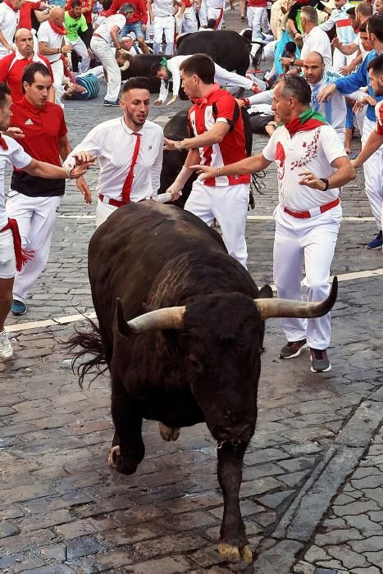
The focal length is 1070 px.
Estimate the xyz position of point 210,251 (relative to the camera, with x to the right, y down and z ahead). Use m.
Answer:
(0.11, -0.21, 6.34)

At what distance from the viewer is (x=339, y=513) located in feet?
20.0

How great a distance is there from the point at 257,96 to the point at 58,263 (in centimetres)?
607

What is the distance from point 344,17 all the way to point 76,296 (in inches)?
444

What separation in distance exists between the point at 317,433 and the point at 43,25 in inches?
566

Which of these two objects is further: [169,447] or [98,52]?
[98,52]

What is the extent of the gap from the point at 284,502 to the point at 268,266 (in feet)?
18.1

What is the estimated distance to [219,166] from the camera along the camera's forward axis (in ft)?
33.9

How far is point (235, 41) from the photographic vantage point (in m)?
21.7

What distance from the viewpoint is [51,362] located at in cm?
884

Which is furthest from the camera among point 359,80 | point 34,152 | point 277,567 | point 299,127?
point 359,80

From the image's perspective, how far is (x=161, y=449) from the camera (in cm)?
716

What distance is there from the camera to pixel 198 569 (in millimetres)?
5516

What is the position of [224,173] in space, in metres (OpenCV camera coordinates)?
(0.27, -0.95, 9.00)

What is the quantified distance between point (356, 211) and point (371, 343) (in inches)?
198

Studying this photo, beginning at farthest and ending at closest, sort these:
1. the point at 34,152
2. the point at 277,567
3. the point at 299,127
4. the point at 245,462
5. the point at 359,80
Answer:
the point at 359,80 → the point at 34,152 → the point at 299,127 → the point at 245,462 → the point at 277,567

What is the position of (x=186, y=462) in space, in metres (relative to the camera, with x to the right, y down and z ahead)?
(-0.03, 1.13, 6.91)

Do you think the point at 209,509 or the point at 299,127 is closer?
the point at 209,509

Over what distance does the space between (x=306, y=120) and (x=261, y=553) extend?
12.7 feet

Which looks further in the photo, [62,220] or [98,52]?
[98,52]

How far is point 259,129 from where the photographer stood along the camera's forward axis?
17.6 metres

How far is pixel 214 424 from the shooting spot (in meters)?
5.25

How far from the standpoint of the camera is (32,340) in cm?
938
